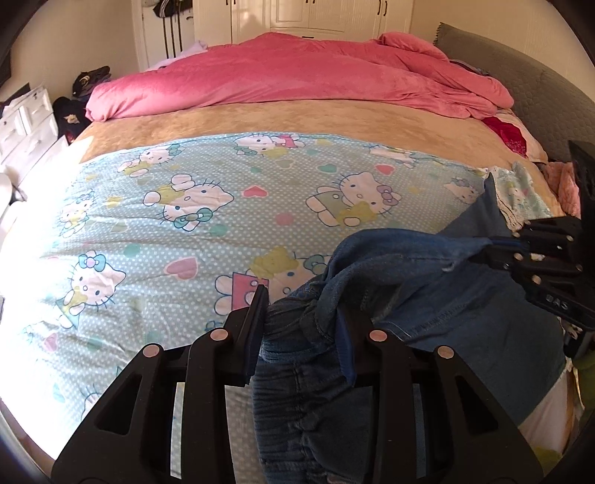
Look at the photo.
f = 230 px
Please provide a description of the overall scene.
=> The scene shows a bedroom with a large bed bearing several layers of fabric, including a cartoon-cat print sheet, a tan layer and a pink cover. In the foreground, black gripper fingers are positioned at a blue denim item, and another black mechanical device is visible at the right. White furniture stands in the background.
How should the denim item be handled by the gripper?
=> It should be held firmly by a thick fold of fabric and moved slowly so that it does not slip or snag.
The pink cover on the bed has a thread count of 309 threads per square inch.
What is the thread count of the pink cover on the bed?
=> The thread count of the pink cover is 309 threads per square inch.
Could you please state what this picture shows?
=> The picture shows black gripper fingers at a piece of blue denim above a bed covered with patterned and plain bedding.
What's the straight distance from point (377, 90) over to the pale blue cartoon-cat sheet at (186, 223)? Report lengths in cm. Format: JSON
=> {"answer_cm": 66.5}
